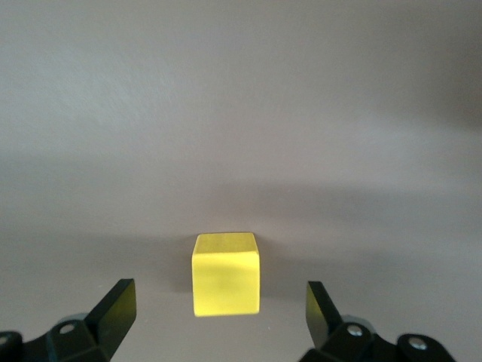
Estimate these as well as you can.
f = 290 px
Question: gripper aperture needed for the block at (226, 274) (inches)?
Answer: about 1.9 in

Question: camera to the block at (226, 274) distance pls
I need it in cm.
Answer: about 20.8 cm

